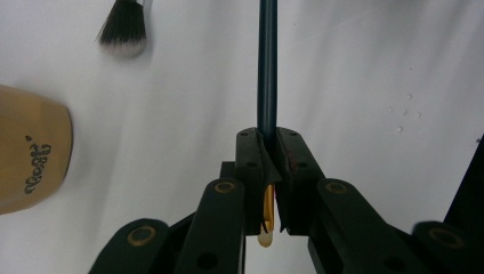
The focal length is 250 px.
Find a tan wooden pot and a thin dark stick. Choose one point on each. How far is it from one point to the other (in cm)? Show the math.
Tan wooden pot: at (27, 150), depth ≈ 14.0 cm
Thin dark stick: at (268, 69), depth ≈ 9.9 cm
Offset in the image plane ≈ 13.7 cm
Depth offset = 14.0 - 9.9 = 4.1 cm
Distance = √(offset in the image plane² + depth offset²) = √(13.7² + 4.1²) = 14.3 cm
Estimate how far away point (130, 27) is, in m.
0.151
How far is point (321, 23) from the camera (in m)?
0.161
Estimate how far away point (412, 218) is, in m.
0.178
